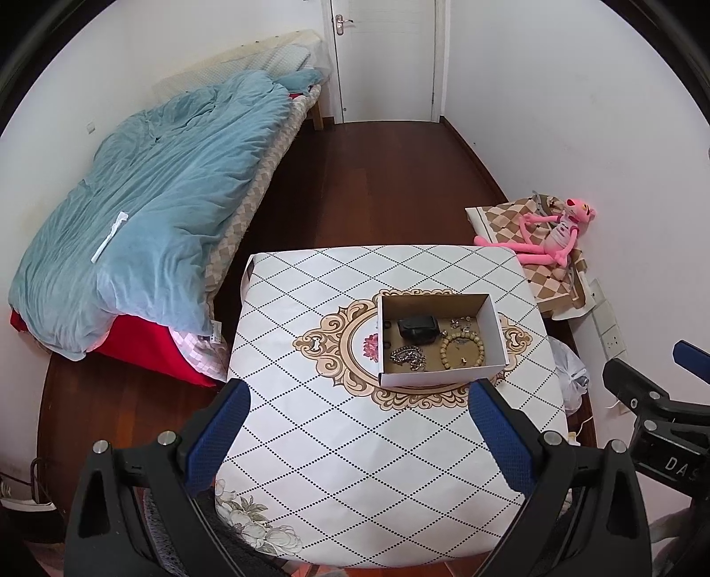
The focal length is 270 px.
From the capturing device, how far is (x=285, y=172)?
1.605 meters

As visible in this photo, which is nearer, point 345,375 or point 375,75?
point 345,375

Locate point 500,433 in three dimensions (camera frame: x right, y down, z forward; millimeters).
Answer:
(52, 48, 80)

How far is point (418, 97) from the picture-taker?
6.023 ft

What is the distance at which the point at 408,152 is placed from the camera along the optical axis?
1679mm

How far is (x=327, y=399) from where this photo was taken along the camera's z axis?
1.297 ft

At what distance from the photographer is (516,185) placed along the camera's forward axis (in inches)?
43.32

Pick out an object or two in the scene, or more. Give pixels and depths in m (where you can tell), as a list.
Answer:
- silver chain bracelet [408,357]
- pink plush toy [563,235]: 0.700 m
- white cardboard box [439,376]: 0.356 m
- wooden bead bracelet [463,349]
- black watch [415,329]: 0.395 m
- blue duvet [147,200]

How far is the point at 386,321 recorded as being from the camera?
0.458m

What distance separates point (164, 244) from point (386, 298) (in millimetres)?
426

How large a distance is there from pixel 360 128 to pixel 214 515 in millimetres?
2486

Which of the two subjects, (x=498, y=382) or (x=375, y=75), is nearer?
(x=498, y=382)

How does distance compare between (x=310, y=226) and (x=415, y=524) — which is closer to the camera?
(x=415, y=524)

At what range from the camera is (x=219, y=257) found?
59.8 centimetres

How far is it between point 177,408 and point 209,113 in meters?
1.544

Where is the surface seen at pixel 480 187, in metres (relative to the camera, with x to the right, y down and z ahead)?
(0.748, -0.700, 1.435)

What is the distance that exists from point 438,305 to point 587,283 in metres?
0.707

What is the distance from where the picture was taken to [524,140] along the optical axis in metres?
0.926
